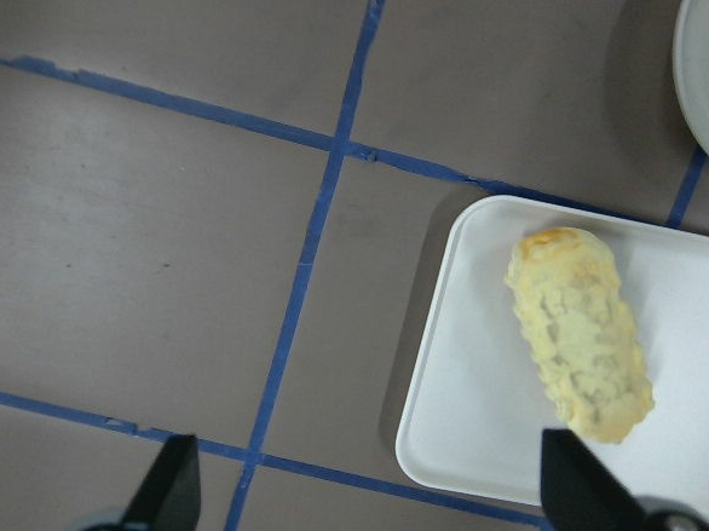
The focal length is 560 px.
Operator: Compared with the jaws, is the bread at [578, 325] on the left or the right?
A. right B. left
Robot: A.
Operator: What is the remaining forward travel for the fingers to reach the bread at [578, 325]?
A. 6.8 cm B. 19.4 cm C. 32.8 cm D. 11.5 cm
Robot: B.
